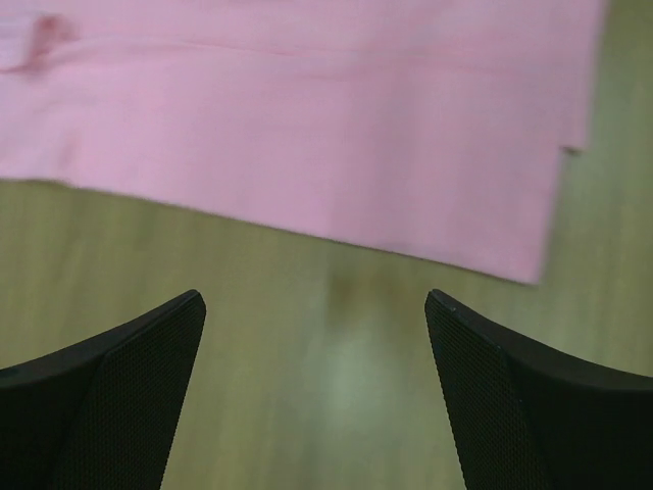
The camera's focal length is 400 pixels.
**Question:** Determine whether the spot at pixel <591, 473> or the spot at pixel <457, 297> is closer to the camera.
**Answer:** the spot at pixel <591, 473>

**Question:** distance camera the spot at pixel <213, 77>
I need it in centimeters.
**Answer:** 30.6 centimeters

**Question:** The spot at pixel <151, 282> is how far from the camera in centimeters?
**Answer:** 30.8 centimeters

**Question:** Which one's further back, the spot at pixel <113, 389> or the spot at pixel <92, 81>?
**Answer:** the spot at pixel <92, 81>

